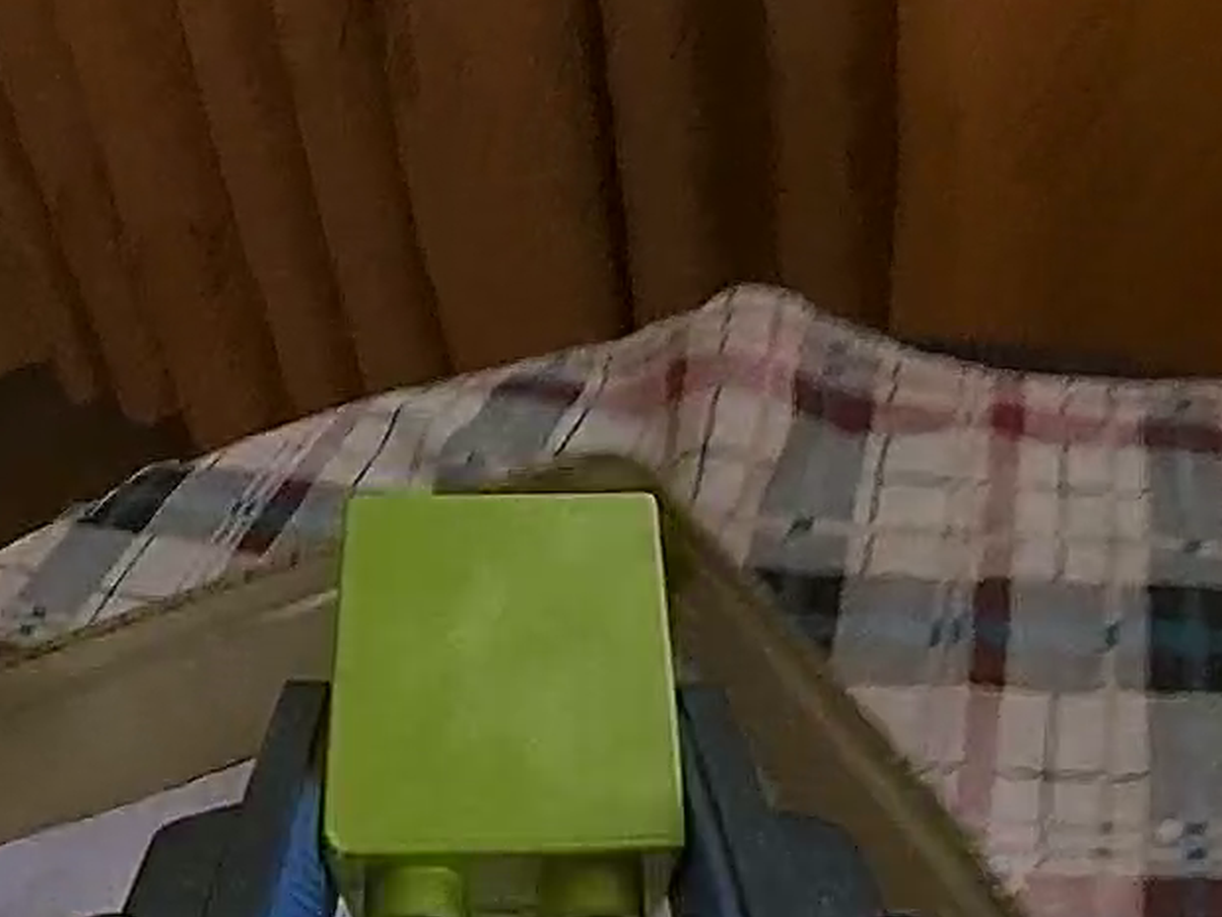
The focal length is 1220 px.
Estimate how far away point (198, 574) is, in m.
0.251
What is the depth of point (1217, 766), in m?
0.179
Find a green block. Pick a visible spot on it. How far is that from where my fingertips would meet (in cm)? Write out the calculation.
Where the fingertips would meet: pixel (503, 742), depth: about 12.9 cm
Green block: pixel (505, 795), depth: about 10.1 cm
Forward = object depth - fingertip depth = 10.1 - 12.9 = -2.8 cm
Right of the fingertips: about 0.0 cm
Down from the fingertips: about -0.3 cm
Straight-line distance = sqrt(forward^2 + right^2 + down^2) = sqrt((-2.8)^2 + 0.0^2 + (-0.3)^2) = 2.8 cm
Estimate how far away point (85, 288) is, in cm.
109.4
